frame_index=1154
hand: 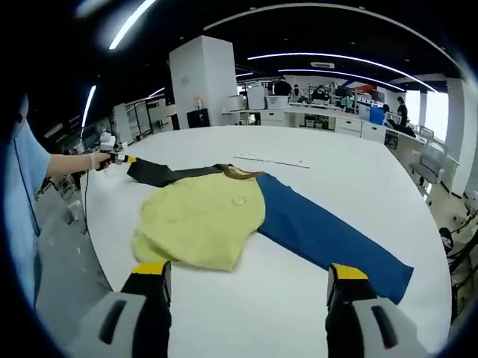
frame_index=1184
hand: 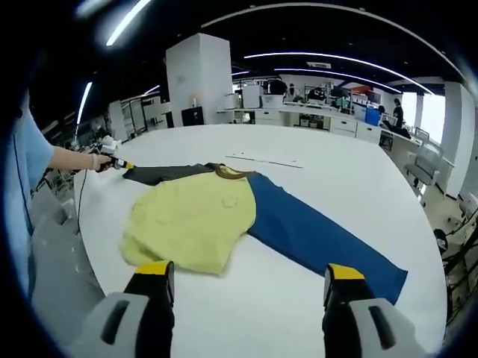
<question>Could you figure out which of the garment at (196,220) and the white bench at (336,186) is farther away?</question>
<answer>The white bench is further.</answer>
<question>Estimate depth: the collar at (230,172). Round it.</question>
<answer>The depth is 0.45 m.</answer>
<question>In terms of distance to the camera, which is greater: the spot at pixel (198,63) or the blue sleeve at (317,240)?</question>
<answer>That's the spot at pixel (198,63).</answer>
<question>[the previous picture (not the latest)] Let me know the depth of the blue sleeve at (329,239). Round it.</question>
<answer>The camera is 0.24 m from the blue sleeve at (329,239).</answer>
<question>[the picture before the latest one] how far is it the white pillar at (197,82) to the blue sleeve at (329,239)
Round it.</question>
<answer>The distance is about 3.17 m.</answer>
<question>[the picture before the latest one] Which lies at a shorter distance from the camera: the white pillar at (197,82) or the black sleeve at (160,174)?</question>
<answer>That would be the black sleeve.</answer>
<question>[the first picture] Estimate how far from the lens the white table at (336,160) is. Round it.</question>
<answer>Depth: 0.50 m.</answer>
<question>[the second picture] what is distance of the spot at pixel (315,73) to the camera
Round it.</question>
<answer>Somewhere near 4.48 m.</answer>
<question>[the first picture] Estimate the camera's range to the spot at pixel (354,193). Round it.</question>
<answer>About 0.33 m.</answer>
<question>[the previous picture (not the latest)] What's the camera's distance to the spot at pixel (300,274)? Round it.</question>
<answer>0.20 m from the camera.</answer>
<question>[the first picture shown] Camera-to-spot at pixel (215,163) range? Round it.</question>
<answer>I'd estimate 0.57 m.</answer>
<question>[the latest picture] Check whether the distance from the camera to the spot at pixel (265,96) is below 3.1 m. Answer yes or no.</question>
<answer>yes</answer>
